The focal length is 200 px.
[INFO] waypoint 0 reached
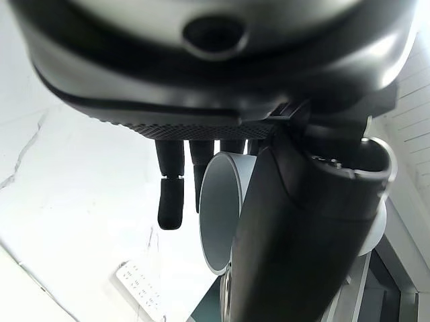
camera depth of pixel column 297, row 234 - 6cm
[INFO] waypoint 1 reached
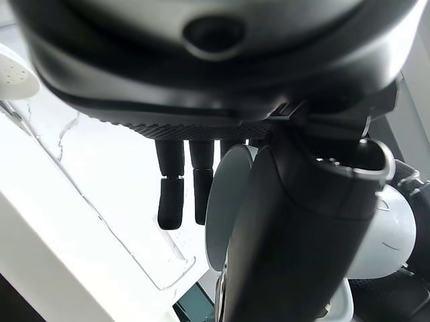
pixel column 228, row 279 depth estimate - 8cm
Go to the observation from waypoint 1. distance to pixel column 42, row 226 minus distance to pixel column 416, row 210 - 4cm
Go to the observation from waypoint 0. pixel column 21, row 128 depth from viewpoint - 62cm
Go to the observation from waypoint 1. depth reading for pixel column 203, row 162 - 16cm
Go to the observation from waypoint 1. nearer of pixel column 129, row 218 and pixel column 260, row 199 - pixel column 260, row 199
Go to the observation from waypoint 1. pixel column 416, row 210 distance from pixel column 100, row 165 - 75cm
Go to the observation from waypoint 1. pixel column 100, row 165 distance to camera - 66cm
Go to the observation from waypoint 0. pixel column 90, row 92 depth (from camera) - 6cm
